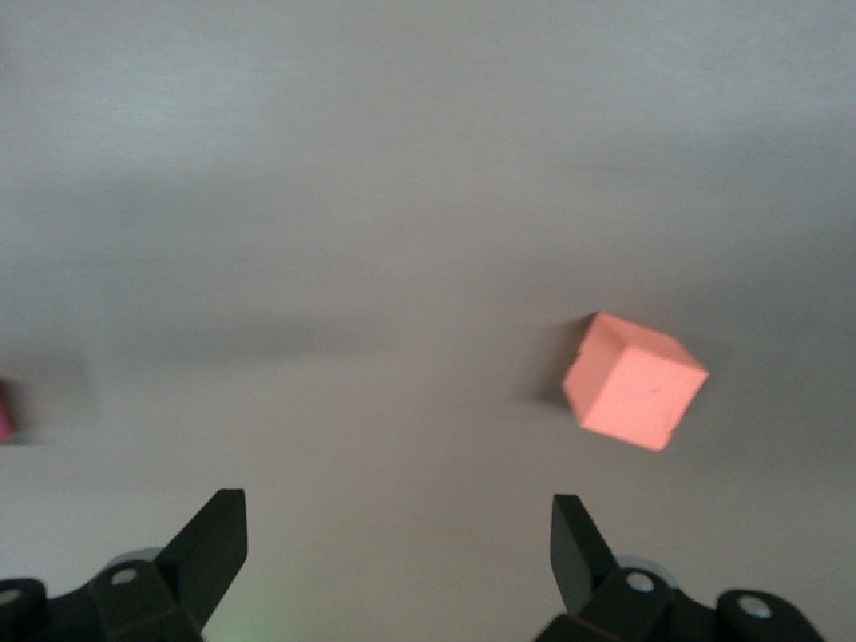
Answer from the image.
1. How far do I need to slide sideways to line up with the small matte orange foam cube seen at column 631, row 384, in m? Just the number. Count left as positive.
-0.137
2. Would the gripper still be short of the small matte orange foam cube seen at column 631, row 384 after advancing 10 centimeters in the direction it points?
Yes.
